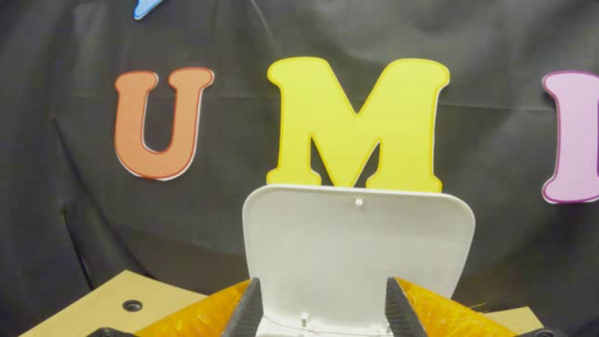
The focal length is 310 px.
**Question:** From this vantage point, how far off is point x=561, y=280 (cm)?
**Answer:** 46.9 cm

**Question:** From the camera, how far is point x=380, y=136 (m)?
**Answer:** 0.554 m

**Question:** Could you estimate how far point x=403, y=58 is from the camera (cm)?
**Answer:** 52.0 cm

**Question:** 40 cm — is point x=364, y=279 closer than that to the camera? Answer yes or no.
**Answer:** yes

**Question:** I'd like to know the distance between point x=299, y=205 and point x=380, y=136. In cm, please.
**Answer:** 36.7 cm

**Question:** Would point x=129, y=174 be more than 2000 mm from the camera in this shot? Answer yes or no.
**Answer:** no

